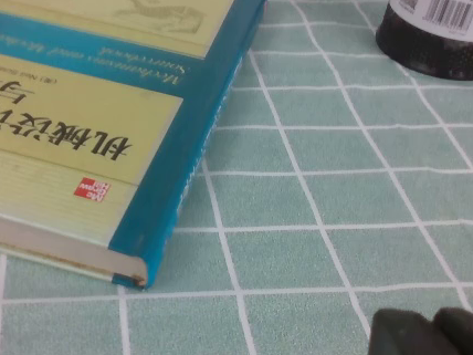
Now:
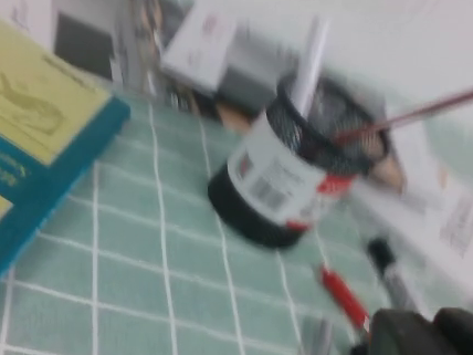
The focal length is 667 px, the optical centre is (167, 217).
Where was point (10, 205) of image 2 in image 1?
[180, 100]
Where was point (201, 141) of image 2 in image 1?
[351, 1]
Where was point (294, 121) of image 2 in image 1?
out of view
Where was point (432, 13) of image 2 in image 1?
out of view
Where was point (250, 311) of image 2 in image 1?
out of view
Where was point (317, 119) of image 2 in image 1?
out of view
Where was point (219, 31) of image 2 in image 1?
out of view
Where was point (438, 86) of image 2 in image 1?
out of view
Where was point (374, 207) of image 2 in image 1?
out of view
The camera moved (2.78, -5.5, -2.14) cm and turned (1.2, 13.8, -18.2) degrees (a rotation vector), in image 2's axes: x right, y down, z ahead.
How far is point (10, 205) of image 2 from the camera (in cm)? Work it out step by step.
Match in image 1: (180, 100)
Lens distortion: small
Corrected for the turn = (180, 100) rotated by (-1.2, -13.8, 18.2) degrees = (55, 97)
Disparity in y = 97 - 205 = -108 px
Pixels from centre = 97 - 217 = -120 px
Depth = (focal length × move down - pixels from centre × move ahead) / disparity = (667 × (-5.5) - (-120) × (-2.14)) / (-108) = (-3668.5 - 256.8) / (-108) = -3925.3 / (-108) = 36.3 cm
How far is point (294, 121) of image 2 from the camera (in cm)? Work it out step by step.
Match in image 1: out of view, so can't triangulate
Depth by eye ≈ 43.8 cm
